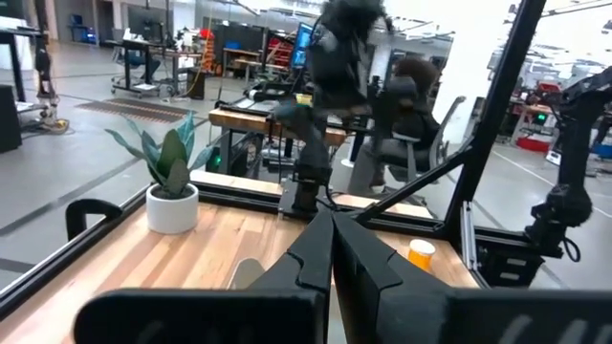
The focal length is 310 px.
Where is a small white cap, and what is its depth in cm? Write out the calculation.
Pixel: (422, 247)
Edges: (411, 242), (434, 251)
Size in the image = √((434 - 411)² + (251 - 242)²) = 25 px
Physical size ≈ 4.4 cm
Depth = focal length × physical size / size in the image = 310 × 4.4 / 25 = 54.6 cm
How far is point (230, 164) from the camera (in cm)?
210.9
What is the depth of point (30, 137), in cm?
319.9
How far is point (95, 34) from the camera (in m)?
4.990
